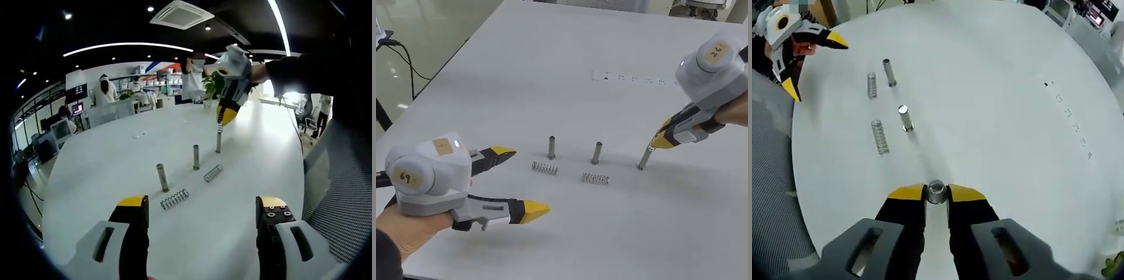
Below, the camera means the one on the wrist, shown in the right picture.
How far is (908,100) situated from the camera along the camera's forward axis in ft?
0.84

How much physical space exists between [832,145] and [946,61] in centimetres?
28.6

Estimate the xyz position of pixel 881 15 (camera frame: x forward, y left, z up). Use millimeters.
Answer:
(368, 193, 423)

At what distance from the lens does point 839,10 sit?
4.071 ft

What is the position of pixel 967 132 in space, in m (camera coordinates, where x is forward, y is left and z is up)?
(0.240, -0.048, 0.011)

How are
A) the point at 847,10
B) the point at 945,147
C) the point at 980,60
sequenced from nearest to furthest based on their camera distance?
the point at 945,147, the point at 980,60, the point at 847,10

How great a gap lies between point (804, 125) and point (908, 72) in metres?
0.25

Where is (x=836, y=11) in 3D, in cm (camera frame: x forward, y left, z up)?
(120.3, 146.5, 182.3)

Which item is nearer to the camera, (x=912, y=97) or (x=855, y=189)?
(x=855, y=189)

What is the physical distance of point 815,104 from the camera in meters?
0.24

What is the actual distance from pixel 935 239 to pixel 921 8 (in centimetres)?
63.4

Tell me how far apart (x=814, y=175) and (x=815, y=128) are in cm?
9.1

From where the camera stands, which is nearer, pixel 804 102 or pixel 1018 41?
pixel 804 102

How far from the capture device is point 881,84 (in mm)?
264

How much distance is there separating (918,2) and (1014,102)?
0.52 m

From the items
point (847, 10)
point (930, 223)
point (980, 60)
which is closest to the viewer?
point (930, 223)

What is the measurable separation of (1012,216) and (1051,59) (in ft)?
1.61

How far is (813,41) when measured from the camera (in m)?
0.17

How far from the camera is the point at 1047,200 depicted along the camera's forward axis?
7.97 inches

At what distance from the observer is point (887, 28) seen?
1.117 feet

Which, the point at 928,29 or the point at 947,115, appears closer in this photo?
the point at 947,115

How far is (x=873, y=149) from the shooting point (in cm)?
21.8

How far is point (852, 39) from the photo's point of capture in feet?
1.05
